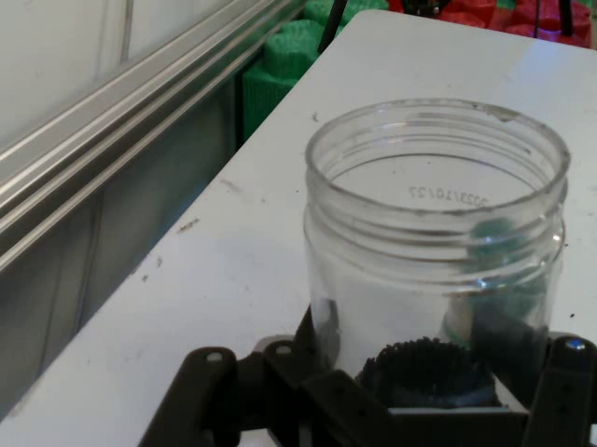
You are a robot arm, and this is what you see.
### Where along the depth axis is the spot at 274,72, counting from the camera (inches)? No need to be exact.
30

### How far does the camera sit from the spot at 114,345 (inches)? No need to be exact.
12

### how far away is the spot at 29,229 from the camera in this shot
Use inches. No need to be exact.
18

### distance camera the spot at 384,51
Use inches. No need to be exact.
25

### what depth is the spot at 172,371 at
Use inches. No need to be exact.
12

### In the actual world, the spot at 172,371 is how far from the spot at 166,171 (inches)? No need to be exact.
20

### Now find how far the spot at 114,345 is from the spot at 384,51. Use inches. No need to be exact.
18

### distance from camera to the spot at 166,171 (inches)? No need to be exact.
31

